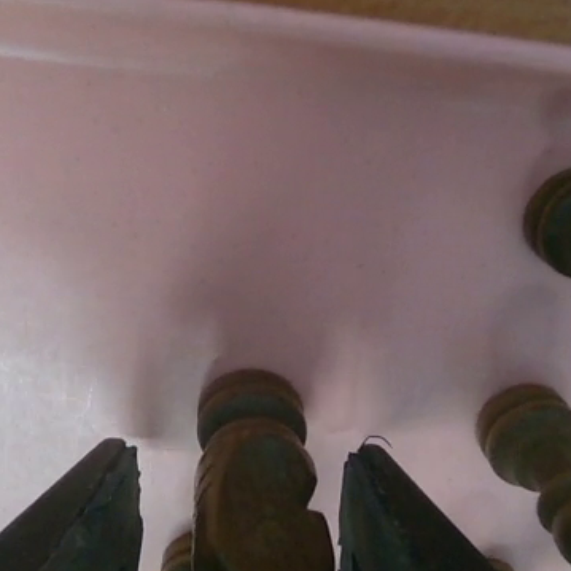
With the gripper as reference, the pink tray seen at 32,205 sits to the left.
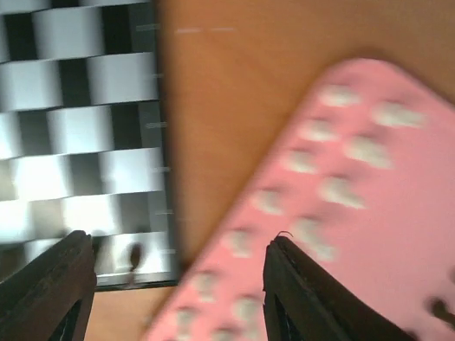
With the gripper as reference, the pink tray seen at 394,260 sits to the right.
